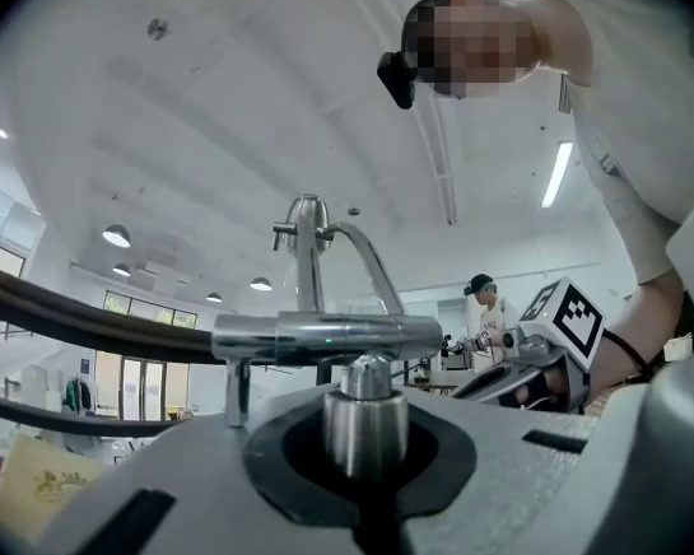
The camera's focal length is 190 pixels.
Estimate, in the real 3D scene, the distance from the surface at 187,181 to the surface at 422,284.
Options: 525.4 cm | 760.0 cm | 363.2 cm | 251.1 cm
525.4 cm

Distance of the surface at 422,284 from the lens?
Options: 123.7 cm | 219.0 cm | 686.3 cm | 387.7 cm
387.7 cm

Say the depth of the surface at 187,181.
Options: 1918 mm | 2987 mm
2987 mm

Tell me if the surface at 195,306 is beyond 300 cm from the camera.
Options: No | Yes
Yes

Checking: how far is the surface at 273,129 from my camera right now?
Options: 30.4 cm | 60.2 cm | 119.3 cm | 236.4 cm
236.4 cm

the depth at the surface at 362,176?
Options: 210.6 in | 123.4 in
123.4 in

